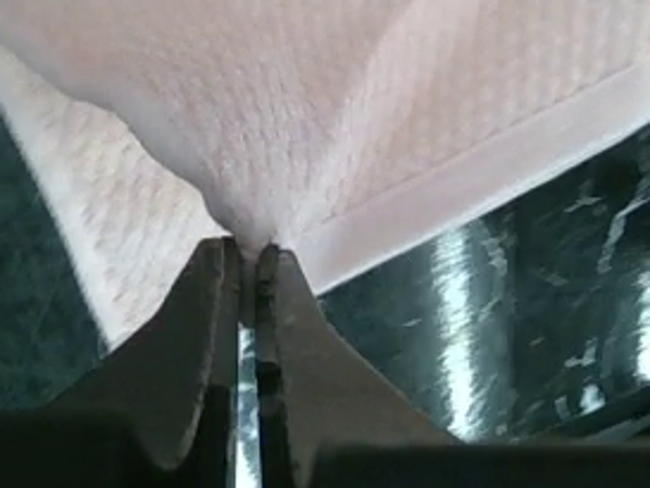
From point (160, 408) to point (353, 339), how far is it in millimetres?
190

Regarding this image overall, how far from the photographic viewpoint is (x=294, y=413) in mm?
81

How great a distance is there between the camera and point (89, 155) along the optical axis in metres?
0.205

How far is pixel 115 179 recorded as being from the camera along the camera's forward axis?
0.210 meters

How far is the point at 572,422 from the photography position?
0.336 metres

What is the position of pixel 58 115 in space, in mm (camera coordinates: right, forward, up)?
(-58, 197, 28)

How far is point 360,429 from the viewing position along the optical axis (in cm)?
7.9

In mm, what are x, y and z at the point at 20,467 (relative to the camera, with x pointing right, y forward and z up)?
(-11, 34, -8)

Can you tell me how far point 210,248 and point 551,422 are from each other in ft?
0.735

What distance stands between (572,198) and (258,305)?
0.183 m

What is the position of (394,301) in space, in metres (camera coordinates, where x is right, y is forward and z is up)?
(0.019, 0.269, -0.016)

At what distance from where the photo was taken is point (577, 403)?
0.332 m

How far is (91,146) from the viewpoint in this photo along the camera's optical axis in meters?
0.204

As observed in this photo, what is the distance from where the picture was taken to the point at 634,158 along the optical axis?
28.1cm

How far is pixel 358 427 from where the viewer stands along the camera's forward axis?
80mm
